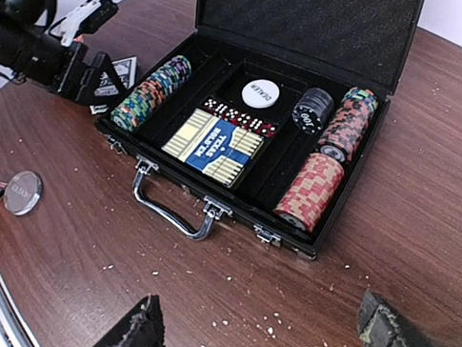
what's the forward distance to the black case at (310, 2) from the fingertips along the approach axis
0.337 m.
Do we move right or left to line up with the black case?
Right.
To aim straight at the black case, how far up or down in the gripper's own frame should the gripper travel?
0.095 m up.
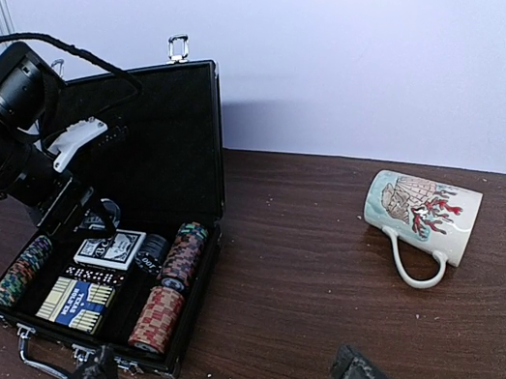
what's the forward distance to the black case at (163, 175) from the fingertips along the approach axis
0.352 m.
Do we move right or left to line up with the black case?
Left.
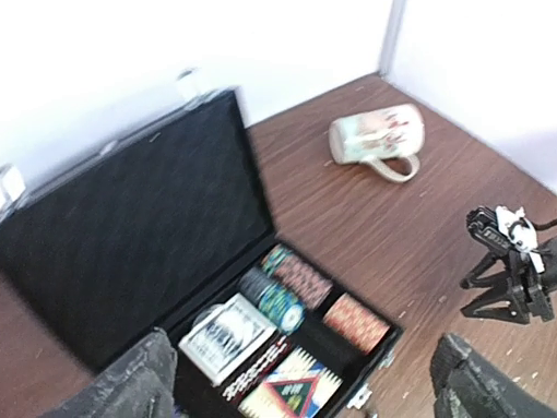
what's the forward distance to the lid from the fingertips along the approach axis
0.195 m.
Do we move right or left to line up with the lid?
Left.
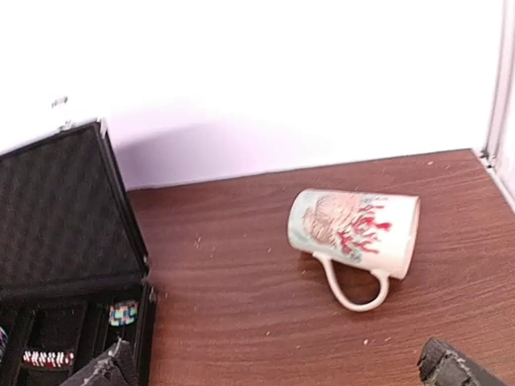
what's the forward distance to the mug from the fingertips along the approach axis
0.231 m.
Do we move right or left to line up with the mug?
Right.
